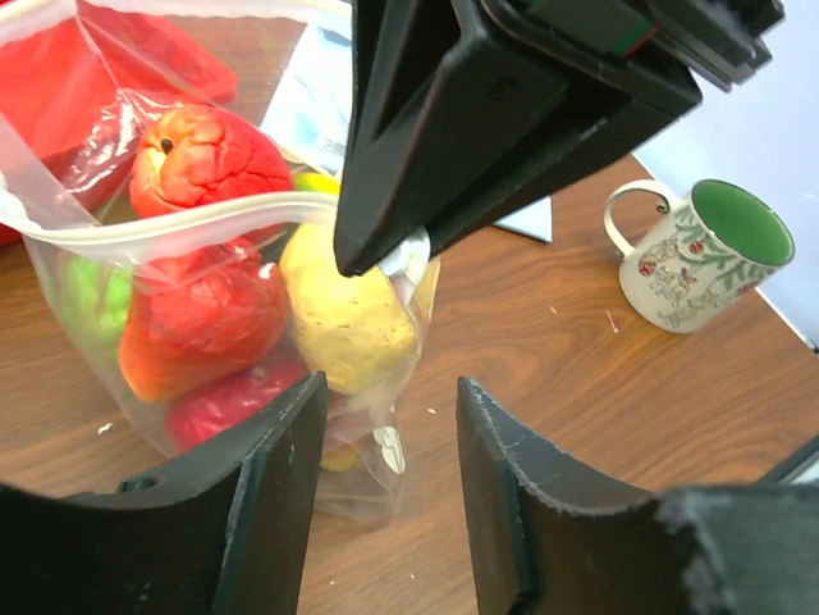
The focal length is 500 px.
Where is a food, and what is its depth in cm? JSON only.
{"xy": [209, 314], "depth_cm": 17.5}
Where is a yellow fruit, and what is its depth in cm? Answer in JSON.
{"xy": [353, 332], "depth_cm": 20.9}
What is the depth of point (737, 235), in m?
0.452
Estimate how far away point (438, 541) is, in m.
0.320
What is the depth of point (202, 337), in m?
0.176
